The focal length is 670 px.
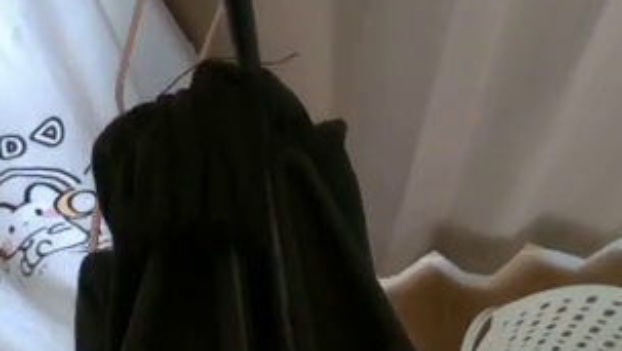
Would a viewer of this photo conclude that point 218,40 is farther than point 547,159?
No

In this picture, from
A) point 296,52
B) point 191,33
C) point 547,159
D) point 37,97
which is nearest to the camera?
point 37,97

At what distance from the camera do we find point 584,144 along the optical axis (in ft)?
3.34

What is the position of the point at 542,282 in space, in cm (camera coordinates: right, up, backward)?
(44.9, -21.2, -141.9)

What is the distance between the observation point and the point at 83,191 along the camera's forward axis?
68.5cm

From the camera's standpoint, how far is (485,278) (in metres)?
1.41

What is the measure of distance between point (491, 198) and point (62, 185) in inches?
28.87

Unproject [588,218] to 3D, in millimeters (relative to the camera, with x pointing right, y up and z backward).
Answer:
(482, -77, -1287)

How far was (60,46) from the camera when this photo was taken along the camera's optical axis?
0.57 meters

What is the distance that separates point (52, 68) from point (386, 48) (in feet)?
1.34

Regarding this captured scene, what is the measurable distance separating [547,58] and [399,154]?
0.781 ft

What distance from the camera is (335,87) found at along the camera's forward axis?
3.082 ft

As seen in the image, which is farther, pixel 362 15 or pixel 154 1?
pixel 362 15

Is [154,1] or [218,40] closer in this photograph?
[154,1]

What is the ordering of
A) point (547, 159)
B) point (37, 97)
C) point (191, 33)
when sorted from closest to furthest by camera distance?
point (37, 97)
point (191, 33)
point (547, 159)

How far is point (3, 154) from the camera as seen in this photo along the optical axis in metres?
0.60

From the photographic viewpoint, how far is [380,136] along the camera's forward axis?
38.73 inches

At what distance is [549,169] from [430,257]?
0.42 meters

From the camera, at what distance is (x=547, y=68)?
863 millimetres

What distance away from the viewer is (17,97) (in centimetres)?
56.0

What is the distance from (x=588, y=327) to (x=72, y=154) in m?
0.91

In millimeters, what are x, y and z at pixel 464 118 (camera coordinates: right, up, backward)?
(208, 80, -985)

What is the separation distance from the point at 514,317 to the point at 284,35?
0.57 metres
